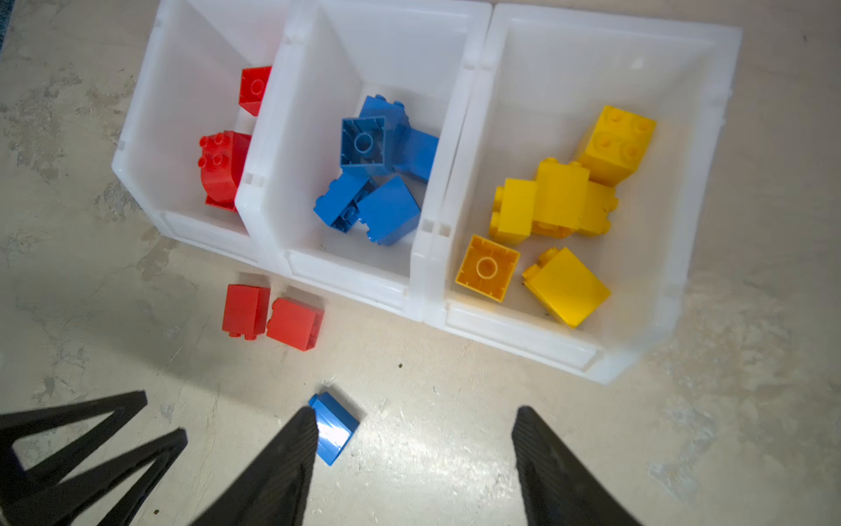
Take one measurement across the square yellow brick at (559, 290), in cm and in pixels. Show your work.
Physical size ≈ 3.5 cm
Opposite edges: (544, 306), (584, 266)
Size in pixels = √((584 - 544)² + (306 - 266)²) = 57 px
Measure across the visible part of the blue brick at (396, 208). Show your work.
Physical size ≈ 3.8 cm
Opposite edges: (368, 227), (413, 197)
Size in pixels = √((413 - 368)² + (227 - 197)²) = 54 px
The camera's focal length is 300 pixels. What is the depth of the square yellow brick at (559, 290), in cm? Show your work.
Depth = focal length × physical size / size in pixels = 300 × 3.5 / 57 = 18.4 cm
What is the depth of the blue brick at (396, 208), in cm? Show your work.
Depth = focal length × physical size / size in pixels = 300 × 3.8 / 54 = 21.1 cm
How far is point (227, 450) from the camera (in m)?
0.265
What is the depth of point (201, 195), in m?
0.274
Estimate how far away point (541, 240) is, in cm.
22.5
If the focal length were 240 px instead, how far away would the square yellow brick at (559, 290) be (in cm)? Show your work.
Depth = focal length × physical size / size in pixels = 240 × 3.5 / 57 = 14.7 cm
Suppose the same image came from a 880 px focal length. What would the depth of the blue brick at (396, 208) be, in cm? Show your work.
Depth = focal length × physical size / size in pixels = 880 × 3.8 / 54 = 61.9 cm
